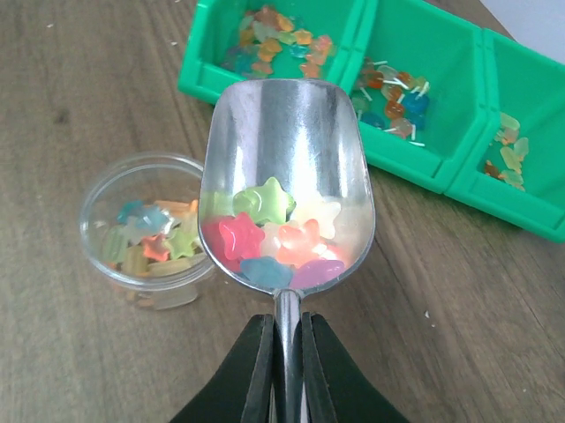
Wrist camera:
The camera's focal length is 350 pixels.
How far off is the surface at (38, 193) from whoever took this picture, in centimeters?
24.1 cm
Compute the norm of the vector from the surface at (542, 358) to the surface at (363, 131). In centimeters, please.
23.4 cm
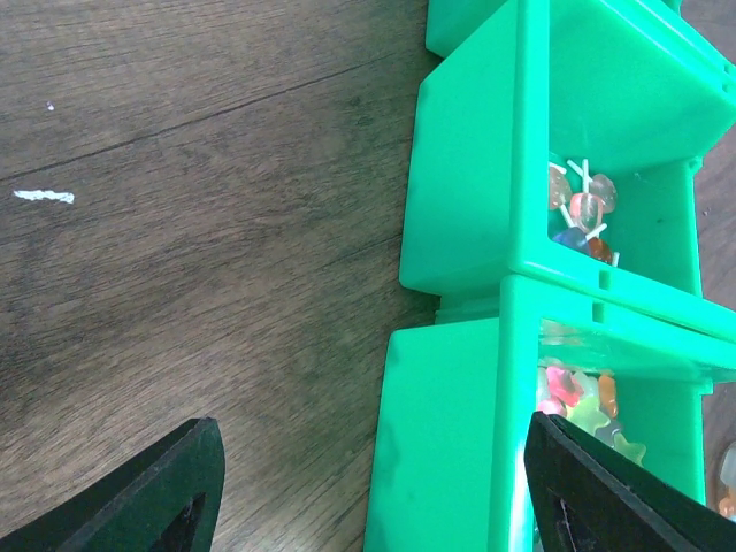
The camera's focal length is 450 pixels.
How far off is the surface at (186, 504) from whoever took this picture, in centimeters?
6.5 cm
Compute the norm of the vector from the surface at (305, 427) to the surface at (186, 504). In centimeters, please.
10.2 cm
